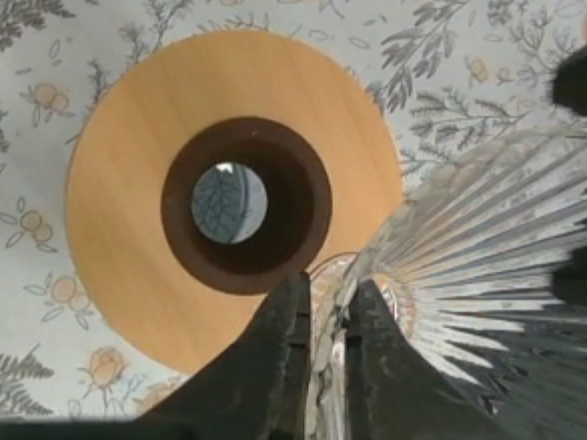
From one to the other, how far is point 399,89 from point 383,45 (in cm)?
2.7

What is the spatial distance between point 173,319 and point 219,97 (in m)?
0.07

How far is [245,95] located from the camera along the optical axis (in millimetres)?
265

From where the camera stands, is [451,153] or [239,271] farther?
[451,153]

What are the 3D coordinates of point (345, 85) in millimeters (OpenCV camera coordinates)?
(19, -49, 279)

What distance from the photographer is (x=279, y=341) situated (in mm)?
105

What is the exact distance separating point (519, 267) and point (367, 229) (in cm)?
11.6

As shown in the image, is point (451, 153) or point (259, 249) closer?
point (259, 249)

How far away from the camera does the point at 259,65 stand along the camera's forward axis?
0.27 metres

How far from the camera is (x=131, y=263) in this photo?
0.838 feet

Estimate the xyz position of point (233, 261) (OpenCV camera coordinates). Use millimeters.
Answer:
(-21, 14, 278)

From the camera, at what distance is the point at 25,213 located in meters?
0.38

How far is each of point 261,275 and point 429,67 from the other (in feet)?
0.76

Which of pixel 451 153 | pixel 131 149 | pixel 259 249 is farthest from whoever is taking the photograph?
pixel 451 153

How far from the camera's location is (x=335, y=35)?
43.2 centimetres

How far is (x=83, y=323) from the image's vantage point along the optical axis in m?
0.39

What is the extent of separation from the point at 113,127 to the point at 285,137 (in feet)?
0.19

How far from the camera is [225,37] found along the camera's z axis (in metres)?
0.26

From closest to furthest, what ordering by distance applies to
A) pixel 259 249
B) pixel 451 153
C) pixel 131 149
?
pixel 131 149
pixel 259 249
pixel 451 153

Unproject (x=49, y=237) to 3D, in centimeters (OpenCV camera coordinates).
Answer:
(-11.7, 0.8, 38.3)

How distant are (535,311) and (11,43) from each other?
29.1 centimetres

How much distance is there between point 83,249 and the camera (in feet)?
0.82
